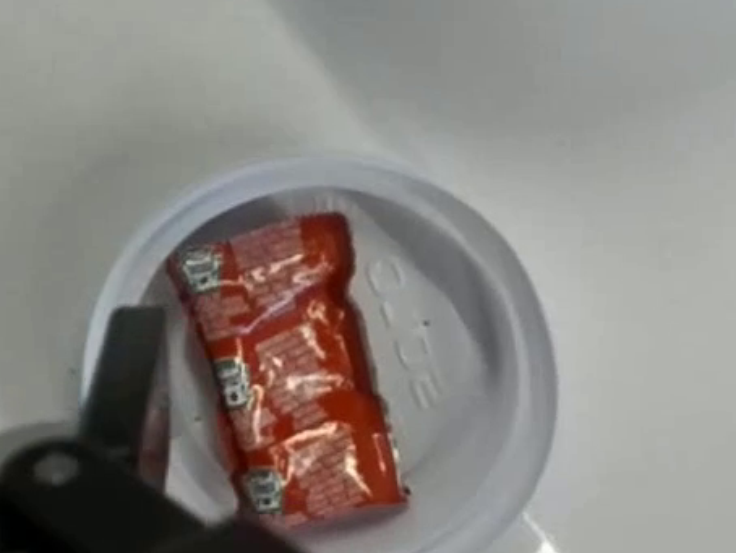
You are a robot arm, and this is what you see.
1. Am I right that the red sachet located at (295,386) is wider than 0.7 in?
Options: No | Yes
Yes
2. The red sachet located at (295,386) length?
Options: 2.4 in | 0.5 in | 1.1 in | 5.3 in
2.4 in
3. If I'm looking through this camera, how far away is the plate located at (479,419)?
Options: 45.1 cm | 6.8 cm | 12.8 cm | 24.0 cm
24.0 cm
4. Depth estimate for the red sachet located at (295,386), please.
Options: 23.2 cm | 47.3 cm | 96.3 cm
23.2 cm
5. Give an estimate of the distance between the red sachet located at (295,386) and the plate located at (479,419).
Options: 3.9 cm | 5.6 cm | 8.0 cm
3.9 cm
